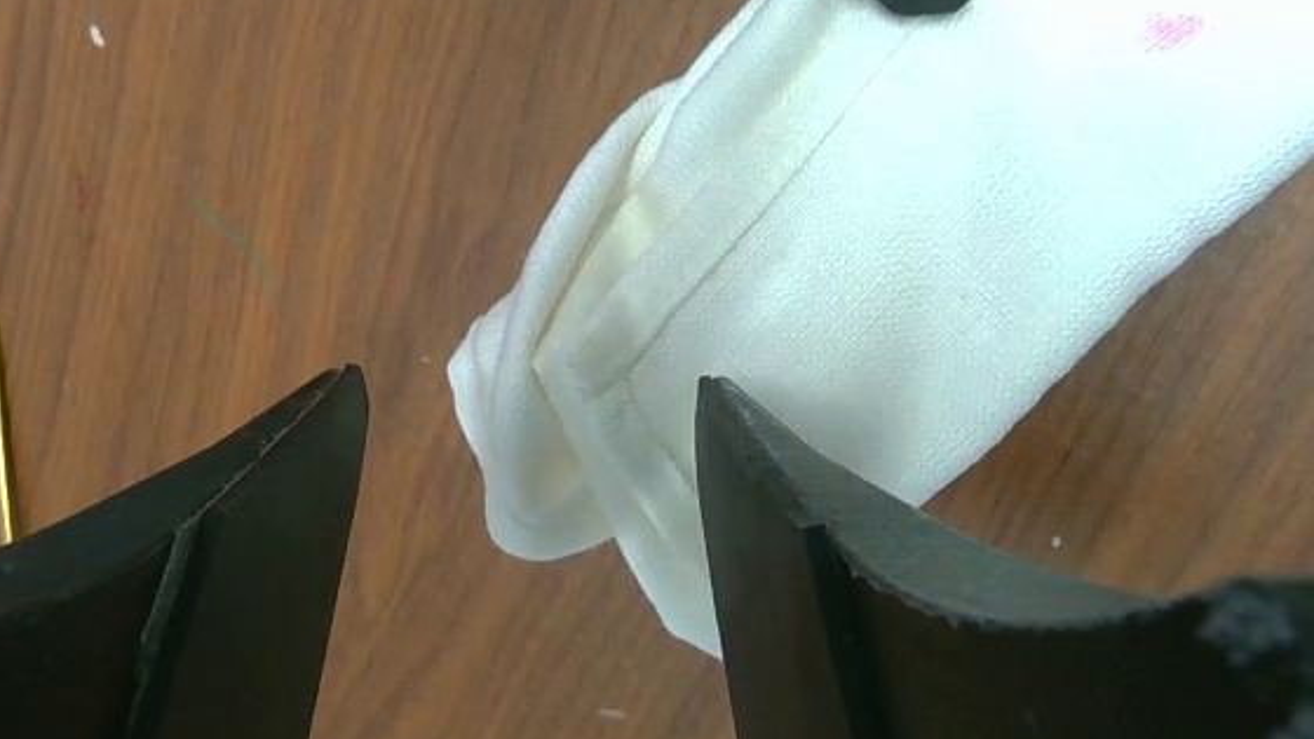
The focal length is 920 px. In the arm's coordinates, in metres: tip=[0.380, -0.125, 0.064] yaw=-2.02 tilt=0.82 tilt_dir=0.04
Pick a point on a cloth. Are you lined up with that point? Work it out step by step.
Cloth: pixel (878, 219)
Where the gripper would land if lowered straight down: (608, 351)
Error right in the picture ≈ 0.048 m
Error up in the picture ≈ 0.027 m
Picture right, in the arm's axes = (cos(yaw), sin(yaw)) = (cos(-2.02), sin(-2.02)) = (-0.434, -0.901)
Picture up, in the arm's axes = (-sin(yaw), cos(yaw)) = (0.901, -0.434)
Move = error right · picture right + error up · picture up = 0.048 · (-0.434, -0.901) + 0.027 · (0.901, -0.434) = (0.003, -0.055) m
Target = tip + move = (0.380, -0.125) + (0.003, -0.055) = (0.383, -0.180) m
Length of the move = √(0.003² + (-0.055)²) = 0.055 m
Lined up (within 0.02 m)? 0.055 ≥ 0.02, so no
